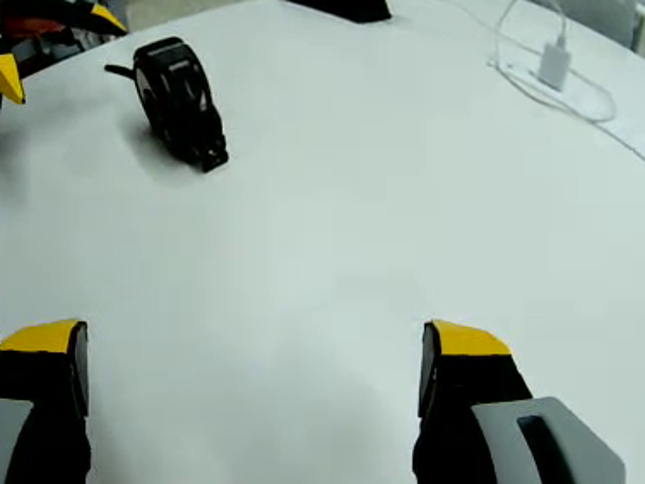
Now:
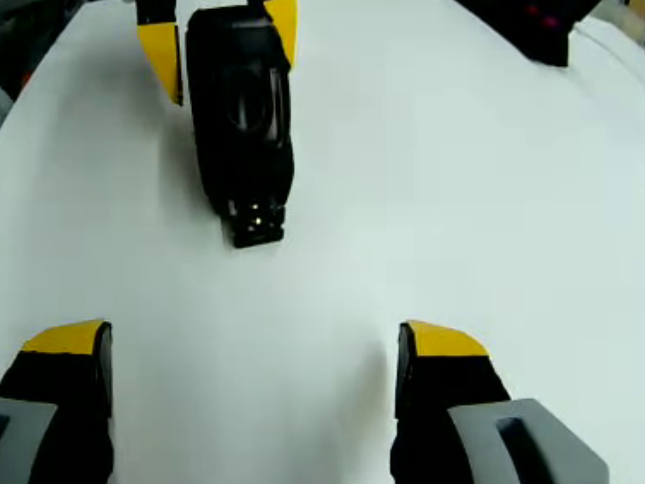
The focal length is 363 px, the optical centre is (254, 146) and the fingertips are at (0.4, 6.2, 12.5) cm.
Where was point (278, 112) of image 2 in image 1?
[203, 86]
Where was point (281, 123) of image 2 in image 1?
[208, 92]
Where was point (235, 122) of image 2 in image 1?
[186, 95]
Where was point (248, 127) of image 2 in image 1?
[194, 96]
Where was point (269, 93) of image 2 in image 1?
[197, 76]
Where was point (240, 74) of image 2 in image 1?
[180, 69]
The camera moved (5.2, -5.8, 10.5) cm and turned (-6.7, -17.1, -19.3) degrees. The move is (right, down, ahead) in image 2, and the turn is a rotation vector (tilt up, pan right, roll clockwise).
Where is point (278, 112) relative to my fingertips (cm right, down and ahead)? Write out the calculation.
Match in image 1: (203, 86)
Lens distortion: small
Without the rotation = (203, 86) rotated by (6.7, 17.1, 19.3) degrees = (341, 45)
Shift in y = 45 - 112 = -67 px
Pixels from centre = 45 - 146 = -101 px
Depth = (focal length * move down - pixels from centre * move ahead) / shift = (363 * (-5.8) - (-101) * 10.5) / (-67) = (-2105.4 - (-1060.5)) / (-67) = -1044.9 / (-67) = 15.6 cm
Right of the camera = (x - centre x) * depth / focal length = (278 - 254) * 15.6 / 363 = 1.0 cm
Down from the camera = (y - centre y) * depth / focal length = (112 - 146) * 15.6 / 363 = -1.5 cm
Offset = (right, down, depth) - fingertips = (1.0, -1.5, 15.6) - (0.4, 6.2, 12.5) = (0.6, -7.7, 3.1) cm
Would the fingertips close on that exact spot? no
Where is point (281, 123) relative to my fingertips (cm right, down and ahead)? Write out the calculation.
Match in image 1: (208, 92)
Lens distortion: small
Without the rotation = (208, 92) rotated by (6.7, 17.1, 19.3) degrees = (344, 53)
Shift in y = 53 - 123 = -70 px
Pixels from centre = 53 - 146 = -93 px
Depth = (focal length * move down - pixels from centre * move ahead) / shift = (363 * (-5.8) - (-93) * 10.5) / (-70) = (-2105.4 - (-976.5)) / (-70) = -1128.9 / (-70) = 16.1 cm
Right of the camera = (x - centre x) * depth / focal length = (281 - 254) * 16.1 / 363 = 1.2 cm
Down from the camera = (y - centre y) * depth / focal length = (123 - 146) * 16.1 / 363 = -1.0 cm
Offset = (right, down, depth) - fingertips = (1.2, -1.0, 16.1) - (0.4, 6.2, 12.5) = (0.8, -7.2, 3.6) cm
Would the fingertips close on that exact spot? no
